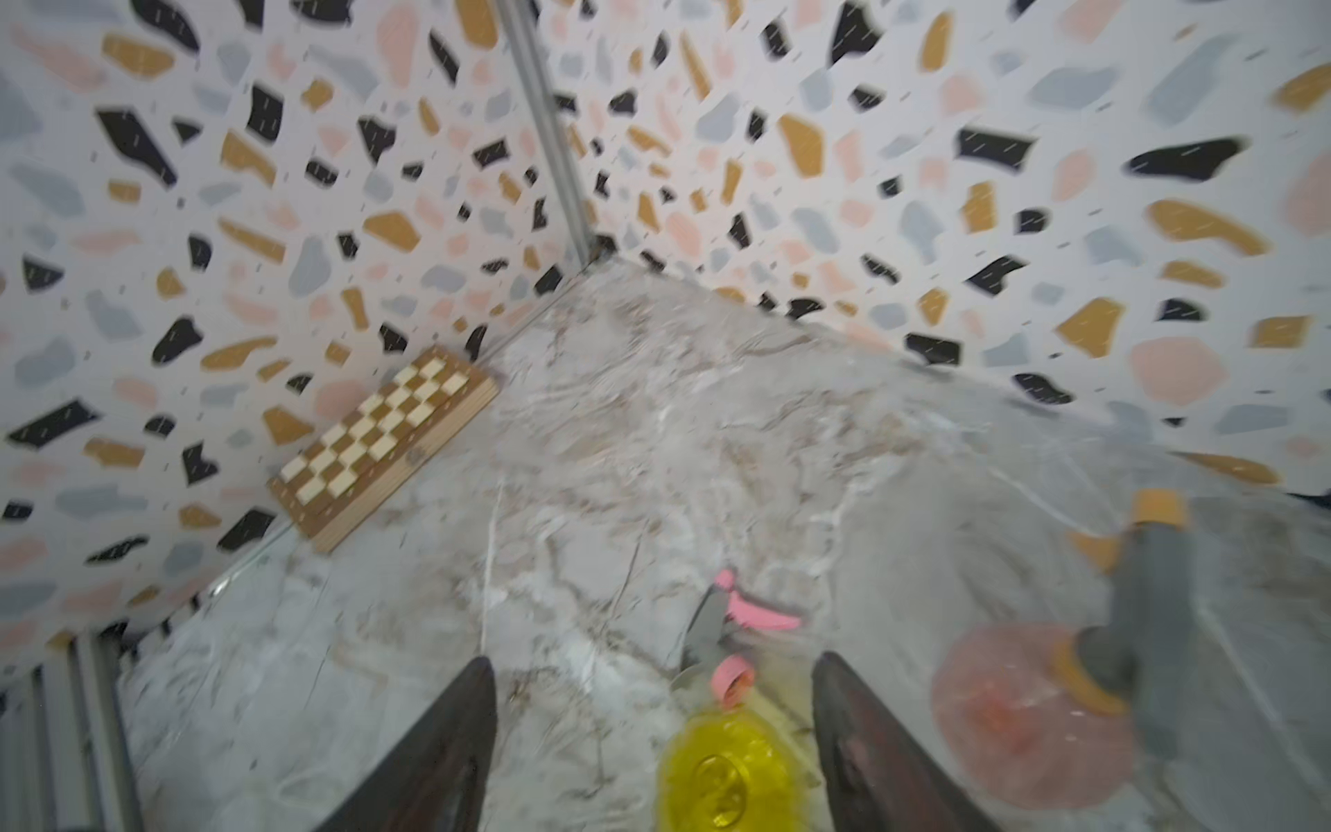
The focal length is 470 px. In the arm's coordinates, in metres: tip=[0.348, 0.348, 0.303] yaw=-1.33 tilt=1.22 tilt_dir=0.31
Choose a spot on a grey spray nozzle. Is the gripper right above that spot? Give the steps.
Grey spray nozzle: pixel (1134, 654)
Where the gripper would land: (740, 818)
Gap right in the picture ≈ 0.165 m
Gap up in the picture ≈ 0.035 m
Picture right, in the arm's axes = (cos(yaw), sin(yaw)) = (cos(-1.33), sin(-1.33)) = (0.238, -0.971)
Picture up, in the arm's axes = (-sin(yaw), cos(yaw)) = (0.971, 0.238)
Move = gap right · picture right + gap up · picture up = 0.165 · (0.238, -0.971) + 0.035 · (0.971, 0.238) = (0.073, -0.152) m
New position = tip + move = (0.348, 0.348) + (0.073, -0.152) = (0.421, 0.196) m
Length of the move = √(0.073² + (-0.152)²) = 0.169 m
Lined up (within 0.02 m)? 0.169 ≥ 0.02, so no
